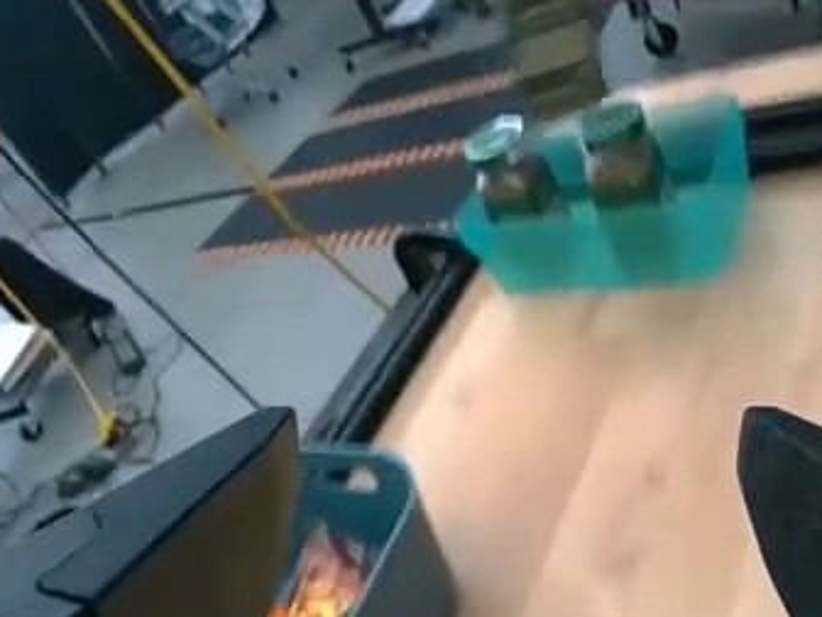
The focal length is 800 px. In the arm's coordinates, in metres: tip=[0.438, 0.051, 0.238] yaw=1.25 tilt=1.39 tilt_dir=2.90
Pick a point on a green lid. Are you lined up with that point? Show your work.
Green lid: pixel (617, 130)
Going straight down, the gripper lands: below the image
Gap right in the image ≈ 0.047 m
Gap up in the image ≈ 0.388 m
Image right, in the arm's axes = (cos(yaw), sin(yaw)) = (cos(1.25), sin(1.25)) = (0.315, 0.949)
Image up, in the arm's axes = (-sin(yaw), cos(yaw)) = (-0.949, 0.315)
Move = gap right × image right + gap up × image up = 0.047 × (0.315, 0.949) + 0.388 × (-0.949, 0.315) = (-0.353, 0.167) m
Target = tip + move = (0.438, 0.051) + (-0.353, 0.167) = (0.085, 0.218) m
Distance to move = √((-0.353)² + 0.167²) = 0.391 m
Lined up (within 0.02 m)? 0.391 ≥ 0.02, so no
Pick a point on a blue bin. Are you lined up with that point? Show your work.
Blue bin: pixel (659, 243)
Going straight down, the gripper lands: below the image
Gap right in the image ≈ 0.046 m
Gap up in the image ≈ 0.360 m
Image right, in the arm's axes = (cos(yaw), sin(yaw)) = (cos(1.25), sin(1.25)) = (0.315, 0.949)
Image up, in the arm's axes = (-sin(yaw), cos(yaw)) = (-0.949, 0.315)
Move = gap right × image right + gap up × image up = 0.046 × (0.315, 0.949) + 0.360 × (-0.949, 0.315) = (-0.327, 0.157) m
Target = tip + move = (0.438, 0.051) + (-0.327, 0.157) = (0.111, 0.208) m
Distance to move = √((-0.327)² + 0.157²) = 0.363 m
Lined up (within 0.02 m)? 0.363 ≥ 0.02, so no
